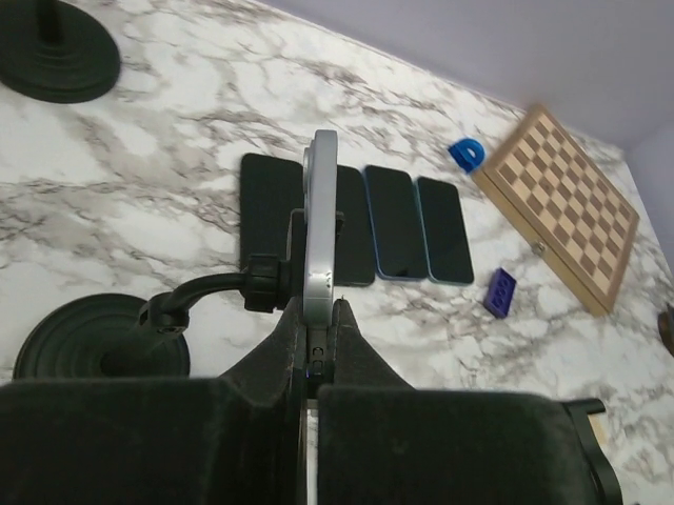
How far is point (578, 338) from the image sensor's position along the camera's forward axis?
58.3cm

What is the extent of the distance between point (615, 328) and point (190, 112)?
0.674 meters

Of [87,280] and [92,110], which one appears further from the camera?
[92,110]

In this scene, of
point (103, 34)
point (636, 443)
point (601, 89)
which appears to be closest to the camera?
point (103, 34)

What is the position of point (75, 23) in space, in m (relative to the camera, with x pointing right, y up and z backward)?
(-0.250, 0.221, -0.386)

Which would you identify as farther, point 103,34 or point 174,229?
point 103,34

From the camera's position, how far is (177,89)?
433mm

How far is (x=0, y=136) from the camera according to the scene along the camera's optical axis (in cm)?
33.7

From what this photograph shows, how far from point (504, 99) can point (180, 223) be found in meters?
0.632

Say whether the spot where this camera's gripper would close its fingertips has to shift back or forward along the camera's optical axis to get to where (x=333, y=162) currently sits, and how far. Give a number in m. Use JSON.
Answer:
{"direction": "back", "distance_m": 0.018}

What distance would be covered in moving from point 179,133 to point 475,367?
411mm

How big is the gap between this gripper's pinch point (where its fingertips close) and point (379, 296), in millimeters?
307

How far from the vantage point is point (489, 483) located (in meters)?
0.029

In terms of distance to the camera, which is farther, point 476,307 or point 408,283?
point 476,307

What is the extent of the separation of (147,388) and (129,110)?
0.439 m

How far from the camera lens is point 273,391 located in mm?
70

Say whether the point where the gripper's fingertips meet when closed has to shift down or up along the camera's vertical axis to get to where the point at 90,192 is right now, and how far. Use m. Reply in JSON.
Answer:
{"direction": "up", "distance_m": 0.075}

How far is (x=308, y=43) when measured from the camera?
0.558 metres

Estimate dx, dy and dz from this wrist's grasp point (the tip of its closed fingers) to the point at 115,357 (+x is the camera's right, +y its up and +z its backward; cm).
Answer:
(-15.8, -5.4, -15.1)

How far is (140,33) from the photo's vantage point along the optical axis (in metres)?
0.440

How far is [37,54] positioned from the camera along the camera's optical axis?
1.182ft

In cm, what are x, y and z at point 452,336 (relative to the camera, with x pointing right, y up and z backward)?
(13.0, -9.1, -47.6)

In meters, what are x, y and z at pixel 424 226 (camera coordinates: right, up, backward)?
(0.105, 0.038, -0.512)

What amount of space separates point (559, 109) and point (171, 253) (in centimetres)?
76.4

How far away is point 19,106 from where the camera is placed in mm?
353

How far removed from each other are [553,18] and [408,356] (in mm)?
546

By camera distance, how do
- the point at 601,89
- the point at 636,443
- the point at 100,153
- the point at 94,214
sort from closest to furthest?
the point at 94,214, the point at 100,153, the point at 636,443, the point at 601,89
